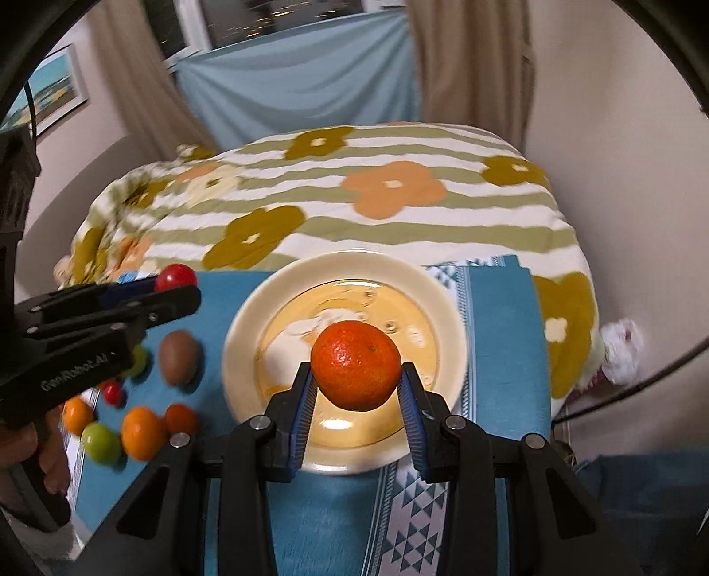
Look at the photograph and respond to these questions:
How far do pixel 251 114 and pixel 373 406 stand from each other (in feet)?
5.409

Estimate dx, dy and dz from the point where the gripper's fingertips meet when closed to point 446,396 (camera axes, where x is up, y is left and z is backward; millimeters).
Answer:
(-28, -62, -43)

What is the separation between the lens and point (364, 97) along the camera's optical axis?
1.099 metres

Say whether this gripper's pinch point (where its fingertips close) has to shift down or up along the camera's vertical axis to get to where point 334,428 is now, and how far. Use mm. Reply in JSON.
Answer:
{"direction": "down", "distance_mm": 61}

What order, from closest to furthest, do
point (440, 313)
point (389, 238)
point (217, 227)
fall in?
point (440, 313) → point (389, 238) → point (217, 227)

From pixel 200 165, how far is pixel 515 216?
1.313m

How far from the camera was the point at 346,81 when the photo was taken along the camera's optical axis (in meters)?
1.030

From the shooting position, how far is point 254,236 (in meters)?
0.667

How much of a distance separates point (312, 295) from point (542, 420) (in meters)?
0.243

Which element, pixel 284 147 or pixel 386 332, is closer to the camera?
pixel 386 332

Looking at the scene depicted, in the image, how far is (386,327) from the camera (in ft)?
0.791

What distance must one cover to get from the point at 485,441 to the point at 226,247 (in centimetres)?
74.5

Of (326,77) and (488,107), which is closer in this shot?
(488,107)

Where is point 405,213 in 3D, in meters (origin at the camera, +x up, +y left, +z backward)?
(0.218, -0.123, -0.630)

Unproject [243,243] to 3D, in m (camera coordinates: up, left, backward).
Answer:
(0.160, 0.295, -0.665)

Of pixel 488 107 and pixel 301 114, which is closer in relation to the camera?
pixel 488 107

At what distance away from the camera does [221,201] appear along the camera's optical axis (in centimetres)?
82.1

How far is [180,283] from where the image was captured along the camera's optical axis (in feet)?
0.468

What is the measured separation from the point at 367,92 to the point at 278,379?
4.665ft

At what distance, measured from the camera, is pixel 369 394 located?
96 millimetres

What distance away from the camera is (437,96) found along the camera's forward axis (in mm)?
920

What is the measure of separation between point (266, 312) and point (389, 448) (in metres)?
0.169

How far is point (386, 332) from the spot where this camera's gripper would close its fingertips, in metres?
0.113

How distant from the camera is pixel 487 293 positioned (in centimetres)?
24.4

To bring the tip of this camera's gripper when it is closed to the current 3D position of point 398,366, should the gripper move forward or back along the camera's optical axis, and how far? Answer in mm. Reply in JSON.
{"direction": "back", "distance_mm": 23}

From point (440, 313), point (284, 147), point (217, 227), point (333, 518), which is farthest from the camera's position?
point (284, 147)

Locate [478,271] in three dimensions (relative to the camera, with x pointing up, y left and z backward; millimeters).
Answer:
(33, -128, -261)
